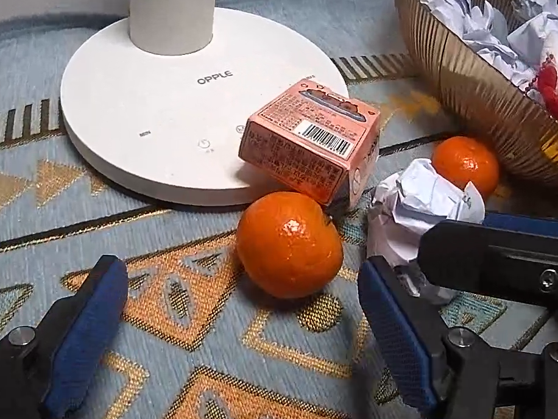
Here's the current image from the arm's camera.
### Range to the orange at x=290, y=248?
0.116 m.

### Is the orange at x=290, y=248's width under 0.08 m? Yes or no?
Yes.

